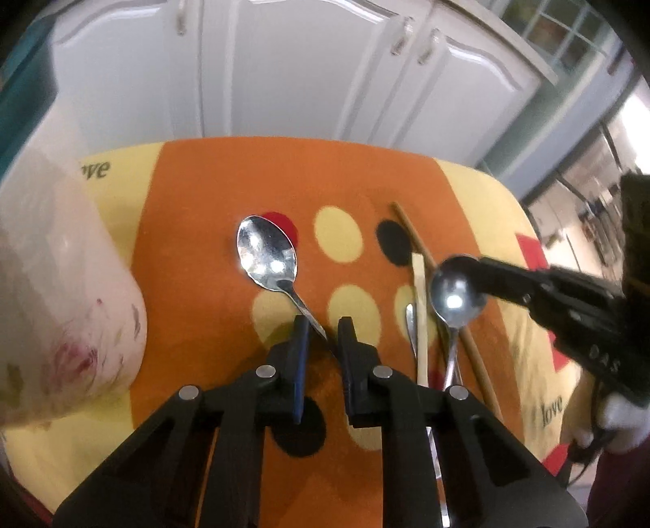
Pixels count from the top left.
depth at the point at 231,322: 122 mm
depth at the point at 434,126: 595 mm
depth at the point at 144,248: 125 mm
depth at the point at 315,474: 94 mm
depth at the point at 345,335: 103 mm
